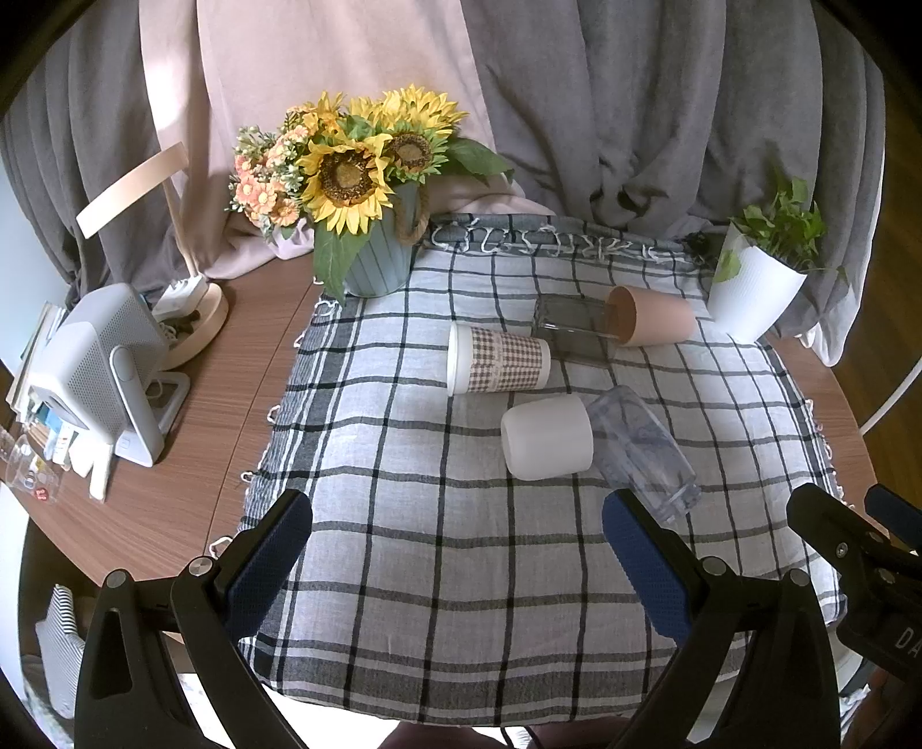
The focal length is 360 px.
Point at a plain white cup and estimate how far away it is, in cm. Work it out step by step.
Location: (546, 437)
Opposite edges: (502, 447), (591, 429)
Size in pixels = √((591 − 502)² + (447 − 429)²) = 91 px
True size ≈ 7.1 cm
Depth = focal length × true size / size in pixels = 360 × 7.1 / 91 = 28.1 cm
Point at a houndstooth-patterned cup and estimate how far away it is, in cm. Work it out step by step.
Location: (499, 359)
Opposite edges: (499, 331), (499, 392)
Size in pixels = 392 − 331 = 61 px
True size ≈ 5.7 cm
Depth = focal length × true size / size in pixels = 360 × 5.7 / 61 = 33.6 cm
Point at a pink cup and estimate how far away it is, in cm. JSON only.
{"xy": [654, 316], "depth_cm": 35.0}
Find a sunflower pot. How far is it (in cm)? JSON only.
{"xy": [378, 254], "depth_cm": 39.9}
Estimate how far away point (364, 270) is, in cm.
41.8
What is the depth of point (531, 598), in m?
0.239
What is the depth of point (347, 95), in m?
0.344
